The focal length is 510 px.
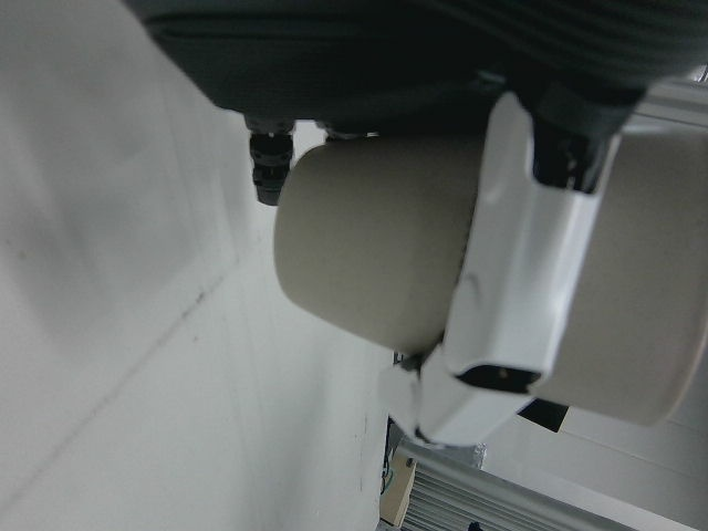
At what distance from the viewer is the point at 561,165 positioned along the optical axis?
0.07 metres

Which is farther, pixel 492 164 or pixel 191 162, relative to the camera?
pixel 191 162

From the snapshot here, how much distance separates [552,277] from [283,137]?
0.406ft

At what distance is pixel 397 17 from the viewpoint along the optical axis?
78mm

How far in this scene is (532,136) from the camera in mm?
73

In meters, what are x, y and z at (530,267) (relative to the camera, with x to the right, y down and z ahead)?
(0.026, 0.001, 0.077)

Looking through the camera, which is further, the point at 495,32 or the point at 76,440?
the point at 76,440

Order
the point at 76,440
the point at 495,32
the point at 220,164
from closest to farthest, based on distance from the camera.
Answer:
the point at 495,32, the point at 76,440, the point at 220,164

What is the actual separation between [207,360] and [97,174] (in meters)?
0.14

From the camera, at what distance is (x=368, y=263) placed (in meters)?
0.11

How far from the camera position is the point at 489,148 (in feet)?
0.27

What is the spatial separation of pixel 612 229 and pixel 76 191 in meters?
0.17

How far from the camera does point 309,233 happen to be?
120mm

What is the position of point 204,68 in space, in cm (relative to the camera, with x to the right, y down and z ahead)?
(-2.7, -3.4, 9.0)

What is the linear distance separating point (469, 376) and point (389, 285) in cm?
3.1

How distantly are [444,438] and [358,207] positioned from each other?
0.169 ft

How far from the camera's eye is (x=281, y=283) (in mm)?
130

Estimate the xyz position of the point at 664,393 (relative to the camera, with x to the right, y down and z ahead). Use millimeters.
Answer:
(57, 24, 94)

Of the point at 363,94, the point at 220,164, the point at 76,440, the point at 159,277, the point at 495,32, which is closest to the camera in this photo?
the point at 495,32

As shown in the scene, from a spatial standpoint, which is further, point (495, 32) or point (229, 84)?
point (229, 84)

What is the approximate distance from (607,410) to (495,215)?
52mm

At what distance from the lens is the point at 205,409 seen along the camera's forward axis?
30.3 cm

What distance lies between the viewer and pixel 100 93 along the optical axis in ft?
0.59
